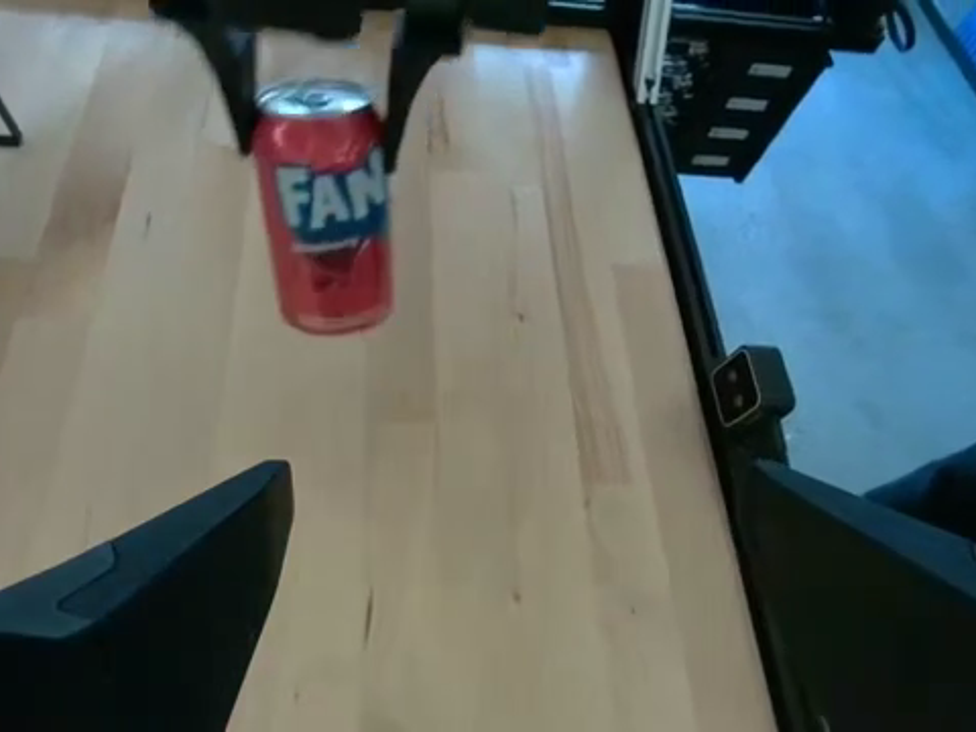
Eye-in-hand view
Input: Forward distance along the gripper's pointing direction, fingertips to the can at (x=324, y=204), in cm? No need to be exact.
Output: The can at (x=324, y=204): 22 cm.
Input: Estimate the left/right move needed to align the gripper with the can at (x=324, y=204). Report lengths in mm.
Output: Roughly 68 mm to the left for the can at (x=324, y=204).
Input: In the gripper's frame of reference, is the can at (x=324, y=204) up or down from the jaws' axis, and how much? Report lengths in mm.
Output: For the arm to point straight at the can at (x=324, y=204), its up/down shift in the tool frame is 25 mm up.
